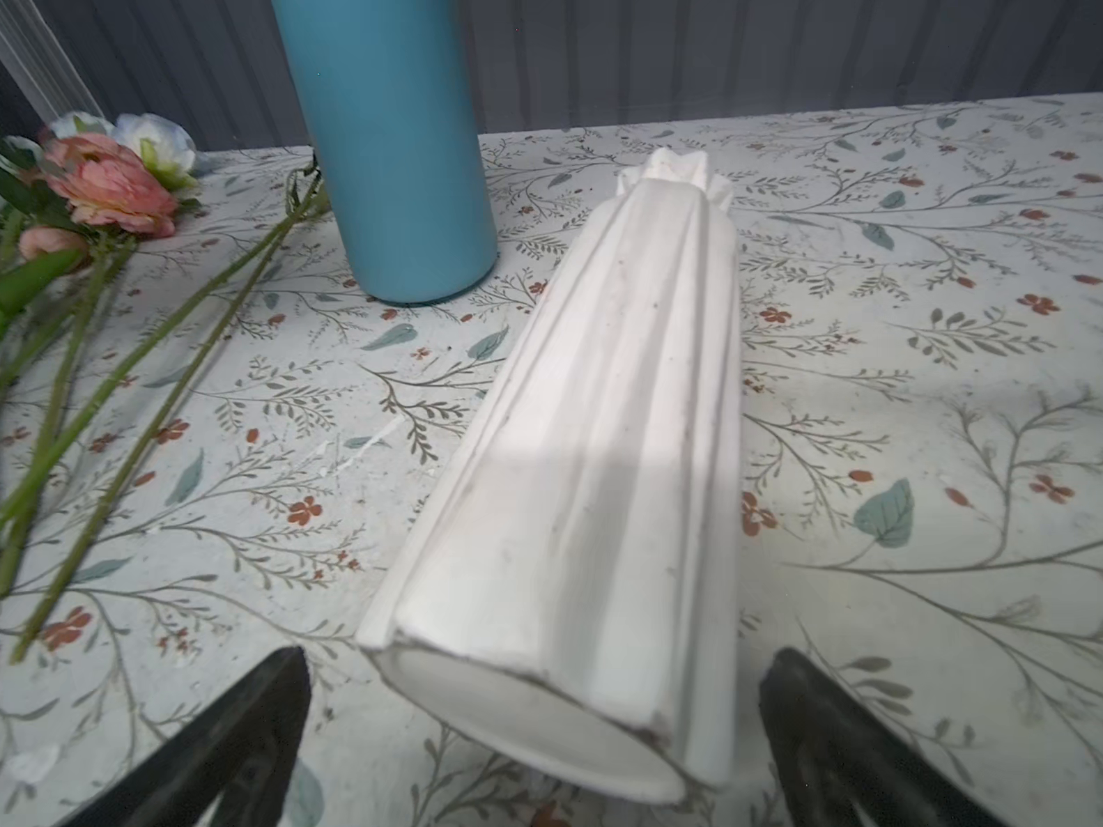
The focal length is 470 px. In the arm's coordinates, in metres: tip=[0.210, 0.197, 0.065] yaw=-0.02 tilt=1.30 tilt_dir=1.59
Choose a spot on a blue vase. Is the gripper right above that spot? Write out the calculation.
Blue vase: pixel (377, 62)
Where the gripper would land: (555, 757)
Gap right in the image ≈ -0.063 m
Gap up in the image ≈ 0.225 m
Image right, in the arm's axes = (cos(yaw), sin(yaw)) = (cos(-0.02), sin(-0.02)) = (1.000, -0.020)
Image up, in the arm's axes = (-sin(yaw), cos(yaw)) = (0.020, 1.000)
Move = gap right × image right + gap up × image up = -0.063 × (1.000, -0.020) + 0.225 × (0.020, 1.000) = (-0.058, 0.226) m
Goal = tip + move = (0.210, 0.197) + (-0.058, 0.226) = (0.152, 0.423) m
Length of the move = √((-0.058)² + 0.226²) = 0.233 m
Lined up (within 0.02 m)? 0.233 ≥ 0.02, so no
